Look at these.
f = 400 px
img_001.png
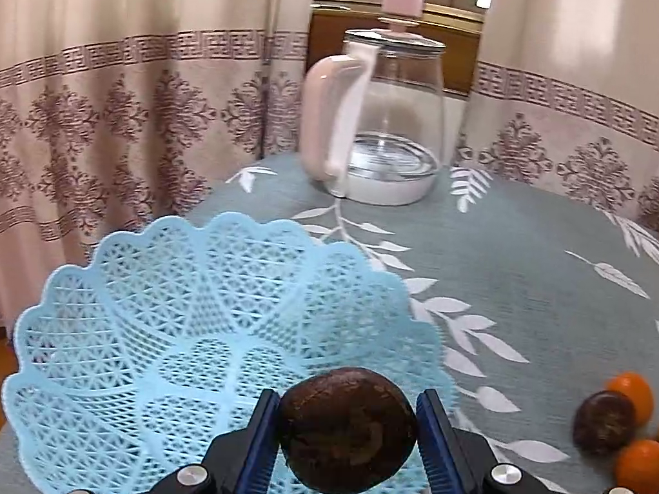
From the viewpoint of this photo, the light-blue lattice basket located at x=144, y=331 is 22 cm away.
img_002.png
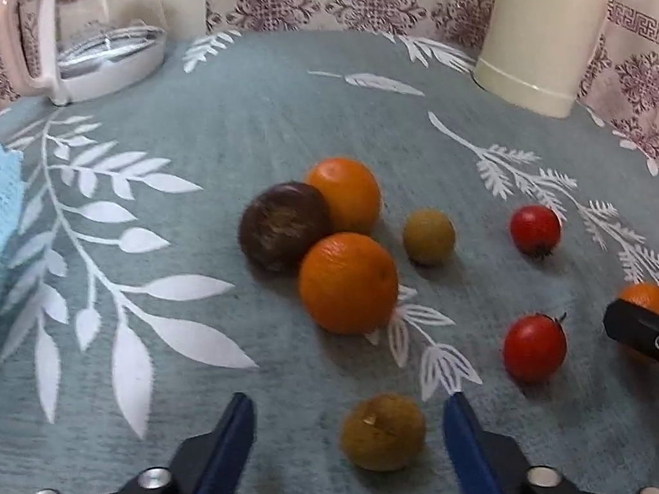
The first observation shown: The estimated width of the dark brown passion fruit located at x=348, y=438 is 4 cm.
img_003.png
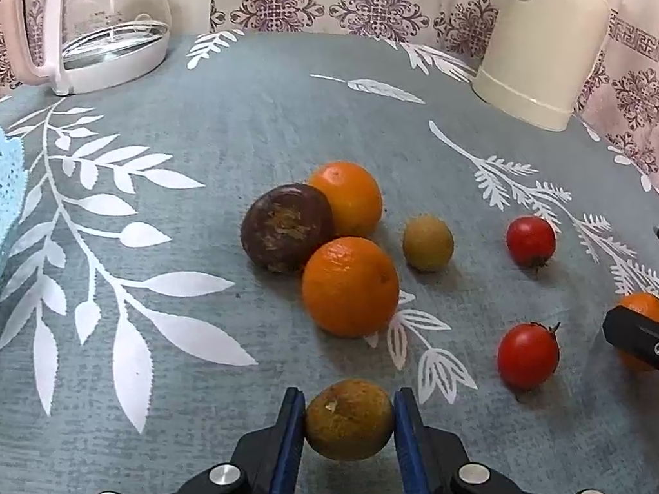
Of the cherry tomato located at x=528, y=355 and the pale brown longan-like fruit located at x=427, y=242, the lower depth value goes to the cherry tomato.
